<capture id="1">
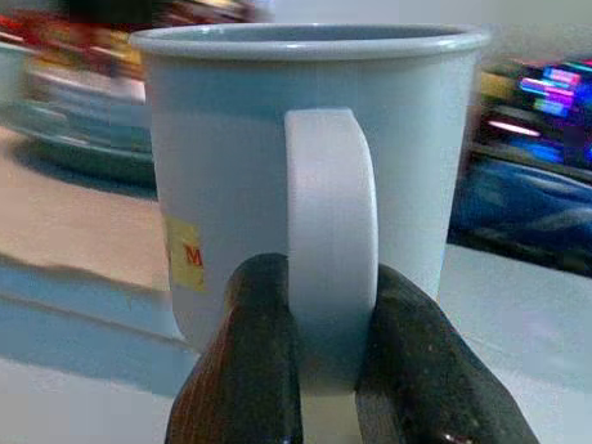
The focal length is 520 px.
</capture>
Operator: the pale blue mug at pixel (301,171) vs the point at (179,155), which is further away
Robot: point at (179,155)
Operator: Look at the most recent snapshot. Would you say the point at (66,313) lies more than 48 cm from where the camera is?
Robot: No
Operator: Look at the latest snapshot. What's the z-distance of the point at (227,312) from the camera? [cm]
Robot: 7.6
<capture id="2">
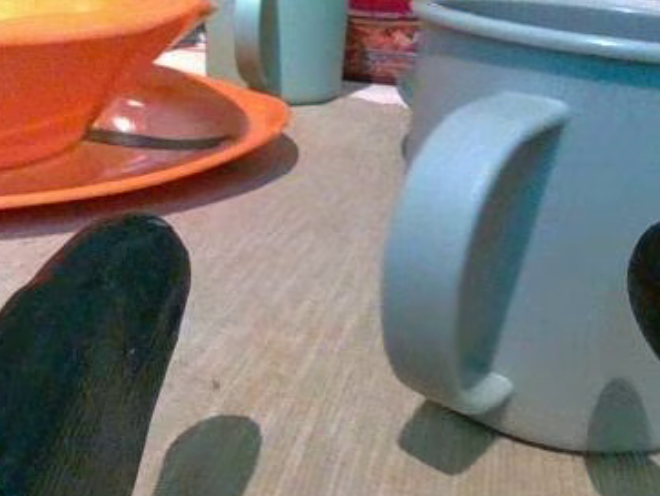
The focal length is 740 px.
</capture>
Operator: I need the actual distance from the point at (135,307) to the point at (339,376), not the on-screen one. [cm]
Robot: 8.5
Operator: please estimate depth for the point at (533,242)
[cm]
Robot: 12.5
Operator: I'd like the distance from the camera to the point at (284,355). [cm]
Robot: 16.8
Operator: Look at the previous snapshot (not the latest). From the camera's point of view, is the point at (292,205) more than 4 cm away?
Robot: Yes
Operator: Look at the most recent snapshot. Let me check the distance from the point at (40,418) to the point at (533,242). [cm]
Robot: 8.7
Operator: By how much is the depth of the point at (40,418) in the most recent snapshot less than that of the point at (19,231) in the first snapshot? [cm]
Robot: 20.6
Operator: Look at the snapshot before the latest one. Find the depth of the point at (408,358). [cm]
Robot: 6.6
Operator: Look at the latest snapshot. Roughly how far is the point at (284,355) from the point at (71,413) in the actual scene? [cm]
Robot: 10.4
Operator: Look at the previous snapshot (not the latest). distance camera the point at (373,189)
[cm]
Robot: 8.0
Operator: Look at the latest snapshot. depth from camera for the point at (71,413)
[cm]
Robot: 6.6
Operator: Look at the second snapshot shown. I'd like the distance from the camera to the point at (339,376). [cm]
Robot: 16.3
